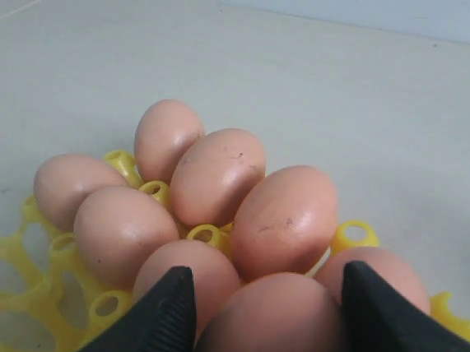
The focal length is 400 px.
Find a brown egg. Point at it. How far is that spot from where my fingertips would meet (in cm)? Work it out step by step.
Where the fingertips would meet: at (267, 294), depth: about 12.0 cm
Brown egg: at (276, 340), depth: about 9.1 cm
Ahead = object depth - fingertip depth = 9.1 - 12.0 = -2.9 cm
Right of the fingertips: about 0.2 cm
Down from the fingertips: about 0.2 cm
Straight-line distance = sqrt(ahead^2 + right^2 + down^2) = sqrt((-2.9)^2 + 0.2^2 + 0.2^2) = 2.9 cm
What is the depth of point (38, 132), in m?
0.35
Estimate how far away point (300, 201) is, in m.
0.16
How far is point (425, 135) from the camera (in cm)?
28.9
